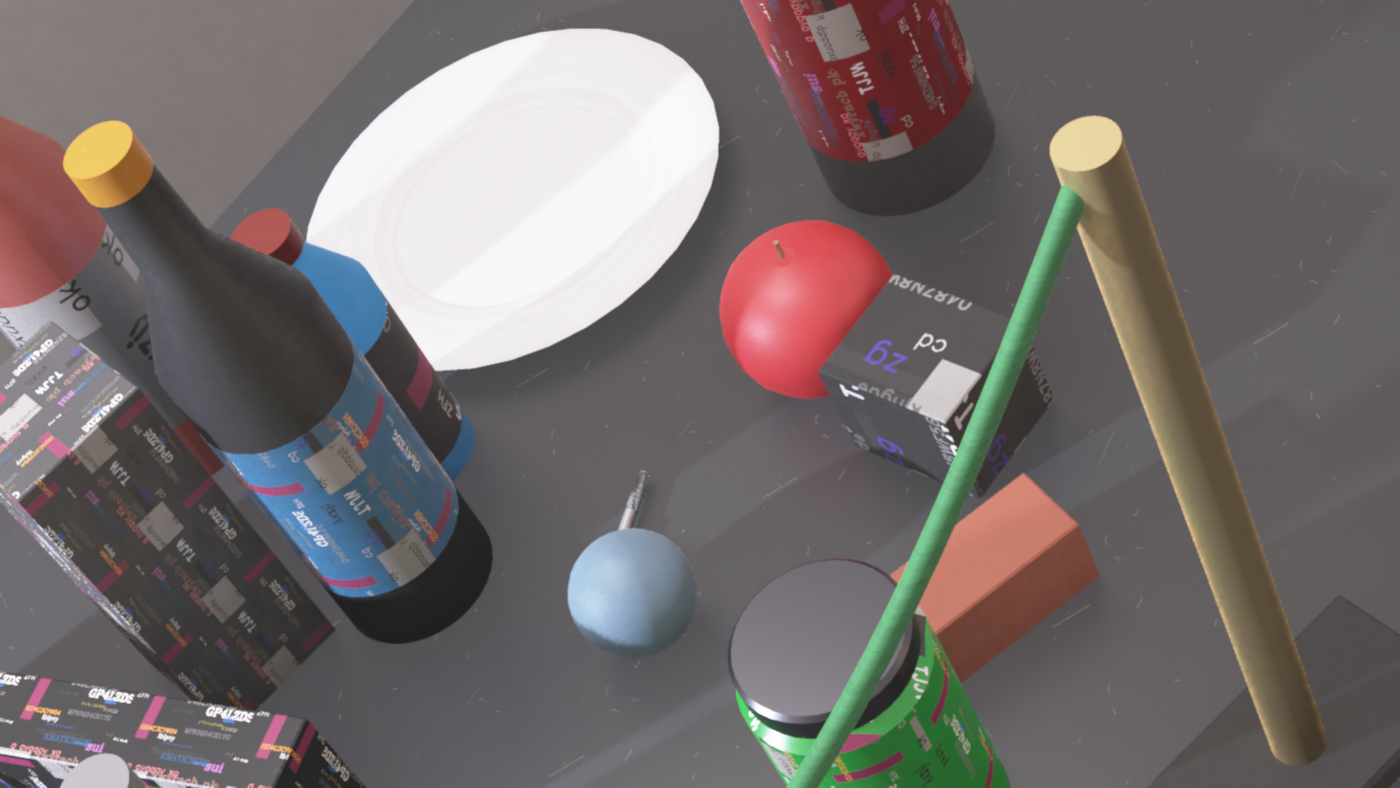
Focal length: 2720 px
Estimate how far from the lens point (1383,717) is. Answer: 1040 millimetres
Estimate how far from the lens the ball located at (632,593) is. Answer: 1160 millimetres
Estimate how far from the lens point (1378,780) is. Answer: 1027 millimetres
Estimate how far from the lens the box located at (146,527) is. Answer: 1171 millimetres
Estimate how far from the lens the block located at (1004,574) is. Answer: 1112 millimetres
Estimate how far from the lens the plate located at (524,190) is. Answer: 1410 millimetres
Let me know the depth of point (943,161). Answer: 1291 millimetres
